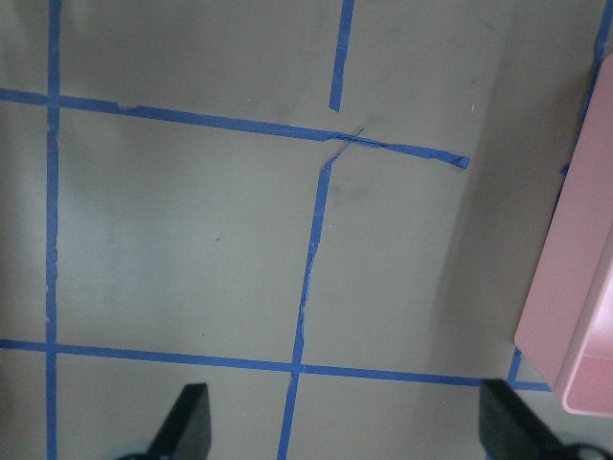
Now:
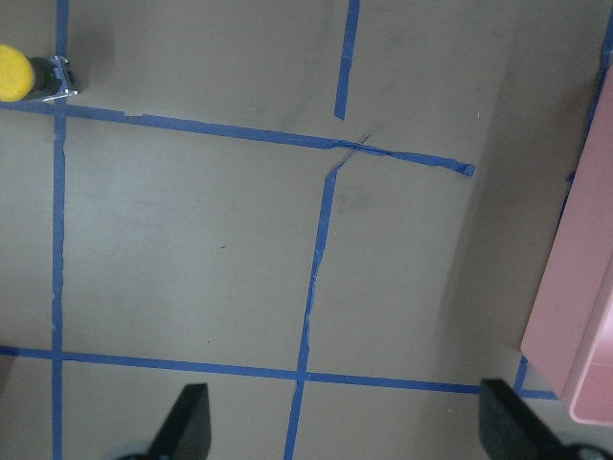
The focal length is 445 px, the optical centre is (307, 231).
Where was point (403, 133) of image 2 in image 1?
[398, 125]
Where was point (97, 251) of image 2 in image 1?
[91, 243]
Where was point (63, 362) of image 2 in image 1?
[57, 355]
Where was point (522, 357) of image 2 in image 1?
[516, 349]
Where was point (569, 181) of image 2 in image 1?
[563, 174]
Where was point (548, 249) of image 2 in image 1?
[542, 242]
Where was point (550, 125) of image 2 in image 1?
[544, 117]
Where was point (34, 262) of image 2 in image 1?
[28, 254]
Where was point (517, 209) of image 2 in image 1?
[511, 201]
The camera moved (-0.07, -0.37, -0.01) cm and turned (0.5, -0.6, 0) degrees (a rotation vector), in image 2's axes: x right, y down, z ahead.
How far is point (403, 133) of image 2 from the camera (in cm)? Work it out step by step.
Same point in image 1: (398, 125)
Lens distortion: small
Without the rotation = (398, 125) rotated by (-0.5, 0.6, 0) degrees = (403, 129)
Shift in y = 129 − 133 = -4 px, too small to triangulate
Depth by eye ≈ 40.8 cm
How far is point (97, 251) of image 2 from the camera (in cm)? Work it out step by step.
Same point in image 1: (91, 243)
Lens distortion: small
Without the rotation = (91, 243) rotated by (-0.5, 0.6, 0) degrees = (97, 247)
Shift in y = 247 − 251 = -4 px, too small to triangulate
Depth by eye ≈ 41.4 cm
